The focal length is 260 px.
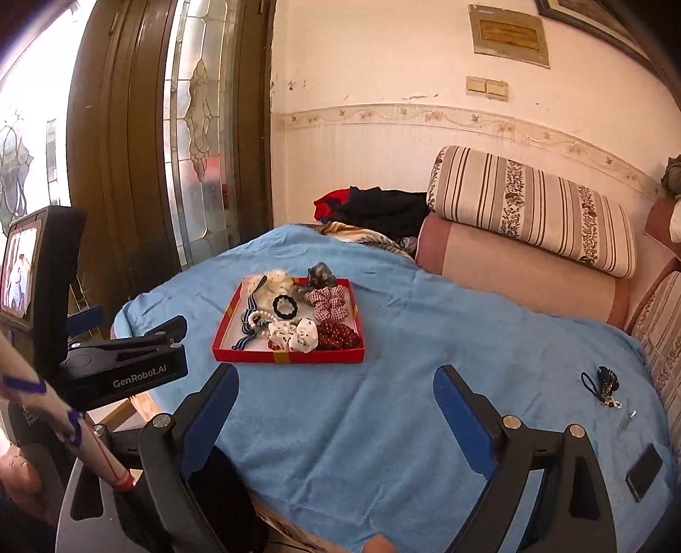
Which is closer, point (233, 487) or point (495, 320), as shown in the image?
point (233, 487)

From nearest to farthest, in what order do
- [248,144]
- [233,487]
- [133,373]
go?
[133,373] → [233,487] → [248,144]

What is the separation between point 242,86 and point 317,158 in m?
0.563

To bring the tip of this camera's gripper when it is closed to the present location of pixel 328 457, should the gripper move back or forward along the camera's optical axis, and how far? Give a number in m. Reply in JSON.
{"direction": "forward", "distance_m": 0.159}

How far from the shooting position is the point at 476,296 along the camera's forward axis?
0.661m

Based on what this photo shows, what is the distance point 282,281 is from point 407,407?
1.279 feet

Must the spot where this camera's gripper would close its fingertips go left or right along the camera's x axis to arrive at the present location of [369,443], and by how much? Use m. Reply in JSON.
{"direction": "right", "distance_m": 0.044}

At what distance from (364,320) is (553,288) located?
601mm

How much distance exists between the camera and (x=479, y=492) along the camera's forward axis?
224 mm

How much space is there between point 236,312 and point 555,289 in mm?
881

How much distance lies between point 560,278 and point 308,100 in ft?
4.392

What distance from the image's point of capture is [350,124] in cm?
101.8

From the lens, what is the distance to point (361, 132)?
1012 millimetres

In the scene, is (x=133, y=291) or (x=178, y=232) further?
(x=178, y=232)

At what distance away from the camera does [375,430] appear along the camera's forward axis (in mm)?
327

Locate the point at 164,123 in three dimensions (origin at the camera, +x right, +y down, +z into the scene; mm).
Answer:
(-682, -680, 701)

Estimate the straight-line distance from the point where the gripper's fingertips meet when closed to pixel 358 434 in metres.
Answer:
0.248

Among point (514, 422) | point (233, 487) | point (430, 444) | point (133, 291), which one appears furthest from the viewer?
point (133, 291)

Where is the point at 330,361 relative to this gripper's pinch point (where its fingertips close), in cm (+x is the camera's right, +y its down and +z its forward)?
(-1.2, 7.9, 30.6)

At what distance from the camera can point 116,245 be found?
718 millimetres

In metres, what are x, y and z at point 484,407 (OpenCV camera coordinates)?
(0.056, 0.043, 0.080)

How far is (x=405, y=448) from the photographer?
0.299 m

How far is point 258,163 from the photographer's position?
3.937 feet

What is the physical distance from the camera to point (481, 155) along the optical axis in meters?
0.686

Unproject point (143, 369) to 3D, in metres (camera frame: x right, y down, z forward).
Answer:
(-0.105, 0.041, 0.110)

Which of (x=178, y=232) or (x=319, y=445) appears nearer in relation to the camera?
(x=319, y=445)

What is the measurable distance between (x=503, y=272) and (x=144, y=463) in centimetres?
84.1
